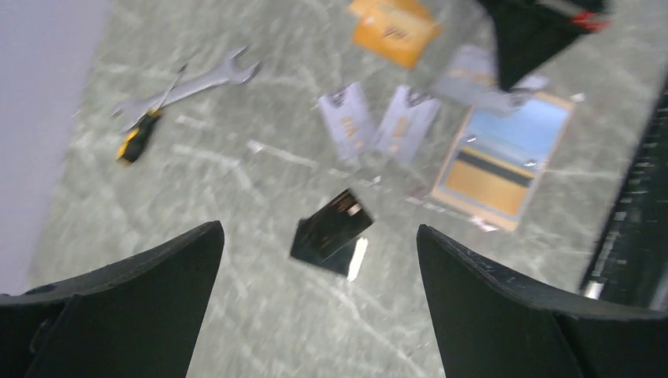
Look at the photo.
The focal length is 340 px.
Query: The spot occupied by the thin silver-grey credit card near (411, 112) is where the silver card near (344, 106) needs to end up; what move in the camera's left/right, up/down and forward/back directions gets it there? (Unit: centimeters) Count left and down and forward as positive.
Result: (-8.1, 1.0, -1.4)
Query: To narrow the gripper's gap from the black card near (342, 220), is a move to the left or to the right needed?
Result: right
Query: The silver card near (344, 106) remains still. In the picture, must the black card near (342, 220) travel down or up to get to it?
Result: up
